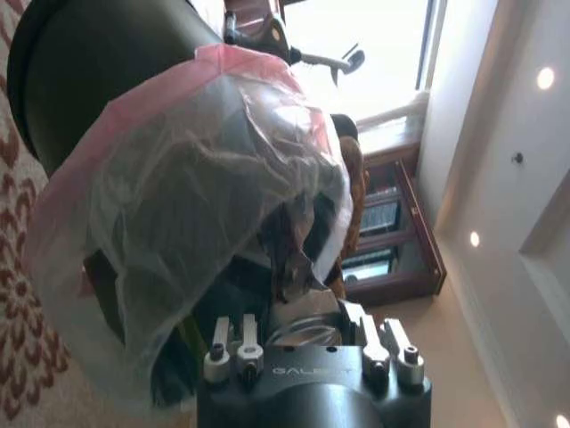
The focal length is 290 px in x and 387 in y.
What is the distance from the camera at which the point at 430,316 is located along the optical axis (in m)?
3.535

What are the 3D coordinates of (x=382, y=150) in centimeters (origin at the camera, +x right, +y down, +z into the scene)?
(140.9, -74.4, 427.3)

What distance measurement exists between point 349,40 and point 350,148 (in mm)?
2166

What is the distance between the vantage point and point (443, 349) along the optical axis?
3343mm

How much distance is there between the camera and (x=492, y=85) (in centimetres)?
273.1

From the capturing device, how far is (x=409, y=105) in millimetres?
3983

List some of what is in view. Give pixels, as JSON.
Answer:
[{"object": "silver can", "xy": [301, 328]}, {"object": "translucent liner", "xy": [205, 178]}]

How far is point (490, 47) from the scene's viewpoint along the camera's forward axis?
2.529 meters

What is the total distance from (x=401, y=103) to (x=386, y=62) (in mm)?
465

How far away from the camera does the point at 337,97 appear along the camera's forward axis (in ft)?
12.817

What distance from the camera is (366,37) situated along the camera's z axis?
3.606m

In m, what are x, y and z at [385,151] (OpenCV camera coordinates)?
(1.450, -0.735, 4.277)

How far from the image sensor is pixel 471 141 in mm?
3107
